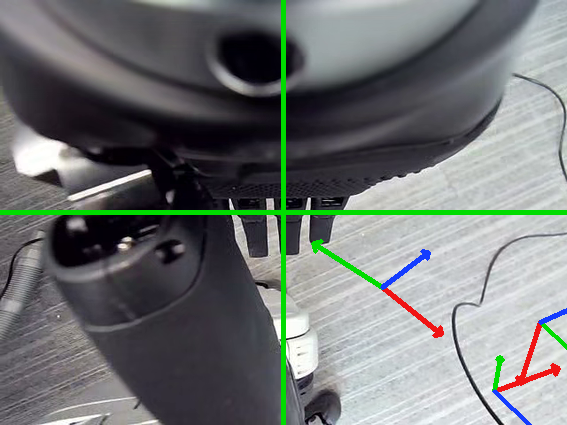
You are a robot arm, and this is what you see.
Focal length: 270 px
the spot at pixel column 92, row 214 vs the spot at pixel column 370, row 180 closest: spot at pixel column 92, row 214
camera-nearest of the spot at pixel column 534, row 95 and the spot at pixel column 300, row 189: spot at pixel column 300, row 189
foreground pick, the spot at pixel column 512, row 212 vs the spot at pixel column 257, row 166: spot at pixel column 257, row 166
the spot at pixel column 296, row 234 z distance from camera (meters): 0.180
